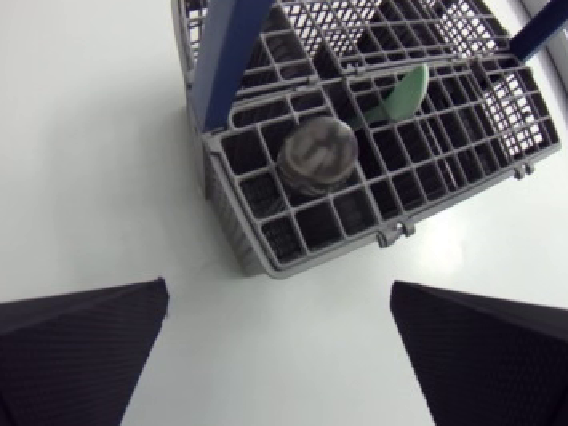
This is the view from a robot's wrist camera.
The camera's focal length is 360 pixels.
Tell me how far into the scene the spot at column 290, row 226 sits, measured from the camera.
Approximately 14.4 cm.
how far away is the spot at column 237, row 146 from the camera in this shot
Approximately 15.0 cm.
What depth would a depth sensor at the camera report for the spot at column 170, row 223?
Approximately 24.9 cm.
So how far is the spot at column 170, row 223 from the spot at column 376, row 52?
Approximately 17.7 cm.
